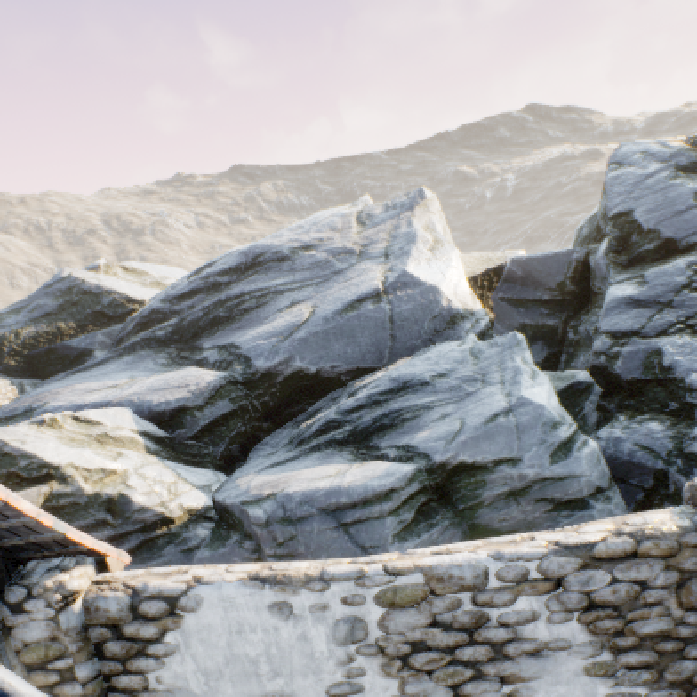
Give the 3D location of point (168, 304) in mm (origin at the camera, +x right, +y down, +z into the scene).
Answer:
(-6220, -1426, 19501)

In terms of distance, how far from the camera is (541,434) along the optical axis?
898cm

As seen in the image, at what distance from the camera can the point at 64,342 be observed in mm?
21040

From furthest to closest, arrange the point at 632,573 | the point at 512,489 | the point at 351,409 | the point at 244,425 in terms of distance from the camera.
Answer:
the point at 244,425 → the point at 351,409 → the point at 512,489 → the point at 632,573

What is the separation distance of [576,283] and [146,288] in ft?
58.7

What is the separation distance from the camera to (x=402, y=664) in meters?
4.98

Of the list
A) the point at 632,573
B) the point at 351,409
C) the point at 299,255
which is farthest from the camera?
the point at 299,255

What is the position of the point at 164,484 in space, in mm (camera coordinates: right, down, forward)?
(-3668, 2720, 10951)

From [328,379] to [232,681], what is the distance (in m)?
8.95

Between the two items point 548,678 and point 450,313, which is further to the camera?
point 450,313

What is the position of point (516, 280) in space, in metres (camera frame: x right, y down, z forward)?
(4.87, -1.92, 17.10)

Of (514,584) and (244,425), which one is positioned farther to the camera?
(244,425)

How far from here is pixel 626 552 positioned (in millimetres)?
4747

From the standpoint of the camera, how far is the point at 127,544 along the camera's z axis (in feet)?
32.8

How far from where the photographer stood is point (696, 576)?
4775 millimetres

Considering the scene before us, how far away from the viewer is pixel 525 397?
9.35 meters

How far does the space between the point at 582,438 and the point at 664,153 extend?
30.3 ft

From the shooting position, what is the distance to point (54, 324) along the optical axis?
73.1 feet

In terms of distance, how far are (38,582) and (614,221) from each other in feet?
45.0

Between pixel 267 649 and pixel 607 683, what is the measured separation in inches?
122

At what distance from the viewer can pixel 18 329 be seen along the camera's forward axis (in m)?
21.6

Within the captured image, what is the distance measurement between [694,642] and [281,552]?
217 inches

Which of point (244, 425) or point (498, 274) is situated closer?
point (244, 425)
